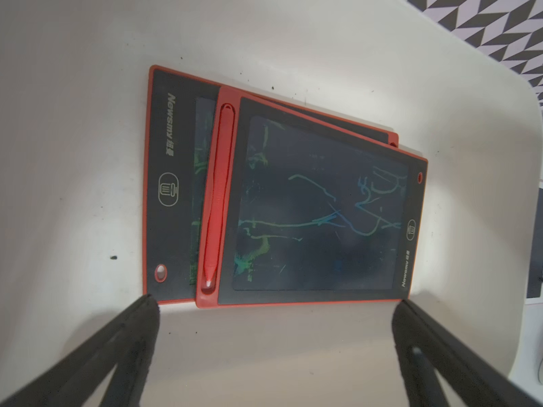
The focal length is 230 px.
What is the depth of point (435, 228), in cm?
27.2
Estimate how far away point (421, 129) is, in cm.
24.3
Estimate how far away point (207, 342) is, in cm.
17.5
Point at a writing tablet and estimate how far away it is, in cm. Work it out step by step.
Location: (310, 226)
Edges: (300, 302), (323, 122)
Apparent size = sqrt((323 - 300)**2 + (302 - 122)**2) = 181 px
True size ~ 14.4 cm
Depth = focal length * true size / apparent size = 230 * 14.4 / 181 = 18.3 cm
